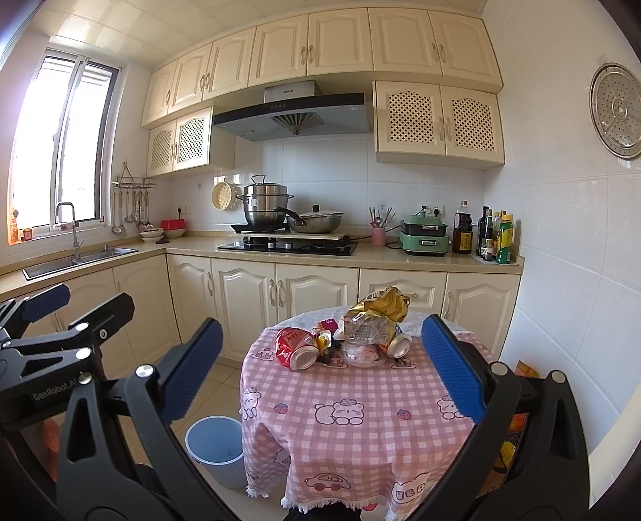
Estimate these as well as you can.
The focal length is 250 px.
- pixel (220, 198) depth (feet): 6
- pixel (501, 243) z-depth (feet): 3
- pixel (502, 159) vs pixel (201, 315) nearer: pixel (502, 159)
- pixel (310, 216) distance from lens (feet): 4
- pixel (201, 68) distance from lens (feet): 4
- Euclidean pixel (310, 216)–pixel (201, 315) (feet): 3
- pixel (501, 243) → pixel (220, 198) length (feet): 6
